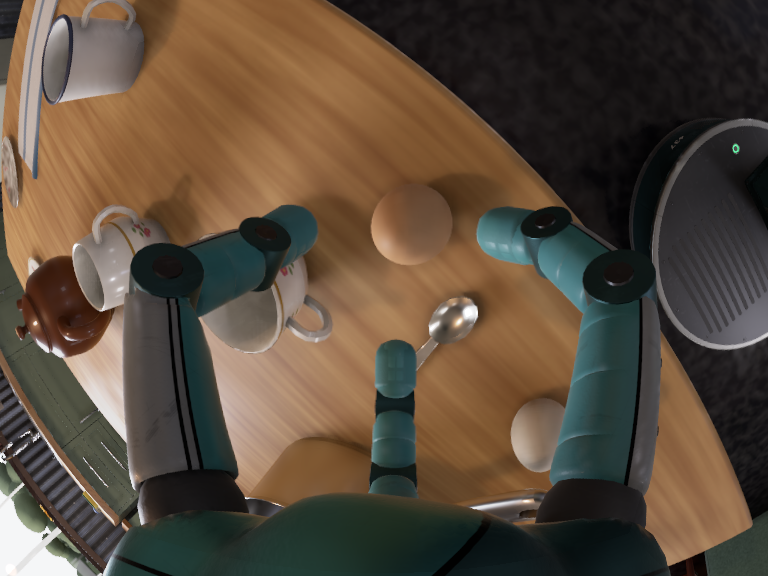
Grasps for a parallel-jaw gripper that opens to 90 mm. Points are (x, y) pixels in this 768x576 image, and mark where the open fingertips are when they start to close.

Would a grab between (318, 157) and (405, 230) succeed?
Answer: No

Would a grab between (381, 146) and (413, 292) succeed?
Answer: Yes

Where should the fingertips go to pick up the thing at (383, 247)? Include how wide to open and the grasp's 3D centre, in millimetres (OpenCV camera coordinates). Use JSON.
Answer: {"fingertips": [[379, 174], [455, 265]], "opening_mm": 63, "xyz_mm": [18, -36, 188]}

